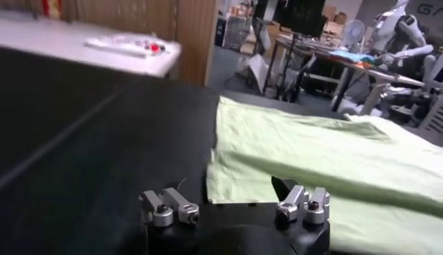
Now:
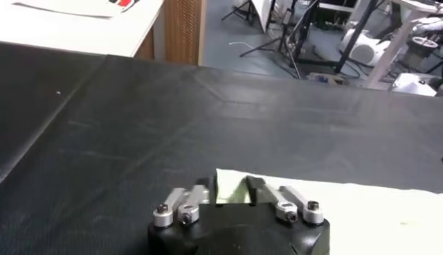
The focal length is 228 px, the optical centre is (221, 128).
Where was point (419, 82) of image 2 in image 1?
hidden
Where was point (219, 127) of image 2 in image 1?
[214, 112]
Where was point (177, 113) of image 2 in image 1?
[188, 103]
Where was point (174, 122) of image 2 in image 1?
[186, 106]
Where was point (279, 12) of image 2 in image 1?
[274, 79]
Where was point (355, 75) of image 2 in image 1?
hidden
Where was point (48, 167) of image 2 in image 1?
[114, 113]
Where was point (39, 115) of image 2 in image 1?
[106, 93]
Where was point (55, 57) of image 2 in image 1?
[112, 71]
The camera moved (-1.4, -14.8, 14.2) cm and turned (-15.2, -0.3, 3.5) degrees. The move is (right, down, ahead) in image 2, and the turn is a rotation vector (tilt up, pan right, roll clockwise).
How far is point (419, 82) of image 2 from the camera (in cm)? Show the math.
In image 1: hidden, so can't triangulate
Depth by eye ≈ 169.4 cm
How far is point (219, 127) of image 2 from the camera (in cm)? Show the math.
In image 1: (214, 112)
Lens distortion: small
With the camera's turn undone = (214, 112) rotated by (15.2, 0.3, -3.5) degrees = (212, 49)
Parallax in y = 49 - 127 = -78 px
Pixels from centre = 49 - 128 = -79 px
Depth = (focal length × move down - pixels from centre × move ahead) / parallax = (228 × (-14.8) - (-79) × 14.2) / (-78) = (-3374.4 - (-1121.8)) / (-78) = -2252.6 / (-78) = 28.9 cm
